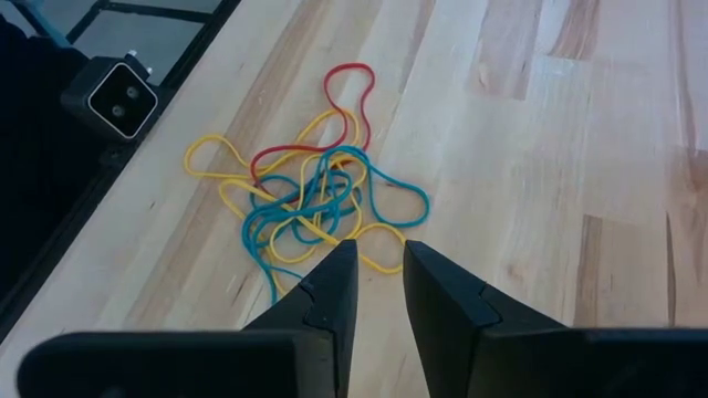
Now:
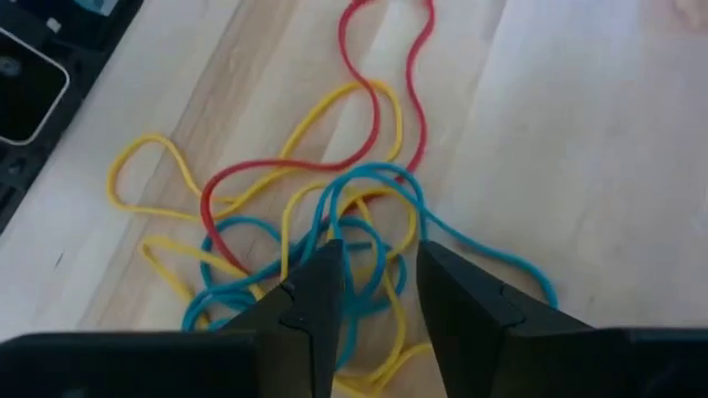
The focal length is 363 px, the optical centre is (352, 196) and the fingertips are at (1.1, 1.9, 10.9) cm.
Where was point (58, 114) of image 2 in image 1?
[149, 122]
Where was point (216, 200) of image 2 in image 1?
[257, 167]
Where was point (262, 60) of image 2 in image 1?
[279, 98]
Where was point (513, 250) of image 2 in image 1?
[412, 182]
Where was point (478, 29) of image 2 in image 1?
[396, 87]
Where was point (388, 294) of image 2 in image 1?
[354, 204]
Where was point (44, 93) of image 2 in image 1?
[143, 109]
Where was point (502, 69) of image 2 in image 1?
[407, 106]
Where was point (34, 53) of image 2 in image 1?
[144, 85]
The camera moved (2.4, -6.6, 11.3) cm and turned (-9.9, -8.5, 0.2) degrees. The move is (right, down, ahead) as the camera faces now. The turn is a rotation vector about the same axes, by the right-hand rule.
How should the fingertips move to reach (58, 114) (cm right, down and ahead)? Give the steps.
In image 1: (149, 122)
Lens distortion: small
Corrected for the turn = (149, 122) rotated by (9.9, 8.5, -0.2) degrees = (206, 62)
Parallax in x = 206 - 58 = 148 px
Pixels from centre = 206 - 352 = -146 px
Depth = (focal length · move right - pixels from centre · move ahead) / parallax = (363 · 2.4 - (-146) · 11.3) / 148 = (871.2 - (-1649.8)) / 148 = 2521 / 148 = 17.0 cm
Right of the camera ≈ -14.0 cm
Down from the camera ≈ -3.9 cm
Offset = (right, down, depth) - fingertips = (-14.0, -3.9, 17.0) - (1.1, 1.9, 10.9) = (-15.1, -5.8, 6.1) cm
Between the fingers? no
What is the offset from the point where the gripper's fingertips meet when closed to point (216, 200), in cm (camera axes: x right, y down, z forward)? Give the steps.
In image 1: (257, 167)
Lens distortion: small
Corrected for the turn = (257, 167) rotated by (9.9, 8.5, -0.2) degrees = (311, 104)
Parallax in y = 104 - 200 = -96 px
Pixels from centre = 104 - 196 = -92 px
Depth = (focal length · move down - pixels from centre · move ahead) / parallax = (363 · (-6.6) - (-92) · 11.3) / (-96) = (-2395.8 - (-1039.6)) / (-96) = -1356.2 / (-96) = 14.1 cm
Right of the camera = (x - centre x) · depth / focal length = (216 - 352) · 14.1 / 363 = -5.3 cm
Down from the camera = (y - centre y) · depth / focal length = (200 - 196) · 14.1 / 363 = 0.2 cm
Offset = (right, down, depth) - fingertips = (-5.3, 0.2, 14.1) - (1.1, 1.9, 10.9) = (-6.4, -1.7, 3.2) cm
Between the fingers? no
